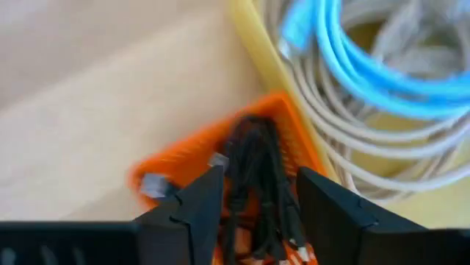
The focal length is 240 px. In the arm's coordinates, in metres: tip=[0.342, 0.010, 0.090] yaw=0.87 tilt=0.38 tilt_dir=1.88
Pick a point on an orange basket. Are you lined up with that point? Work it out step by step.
Orange basket: at (196, 154)
Where the gripper would land: (233, 159)
Offset right in the image ~ -0.027 m
Offset up in the image ~ 0.004 m
Image right, in the arm's axes = (cos(yaw), sin(yaw)) = (cos(0.87), sin(0.87)) = (0.645, 0.764)
Image up, in the arm's axes = (-sin(yaw), cos(yaw)) = (-0.764, 0.645)
Move = offset right * image right + offset up * image up = -0.027 * (0.645, 0.764) + 0.004 * (-0.764, 0.645) = (-0.020, -0.018) m
New position = tip + move = (0.342, 0.010) + (-0.020, -0.018) = (0.322, -0.008) m
Distance to move = sqrt((-0.020)**2 + (-0.018)**2) = 0.027 m
Lined up (within 0.02 m)? 0.027 >= 0.02, so no
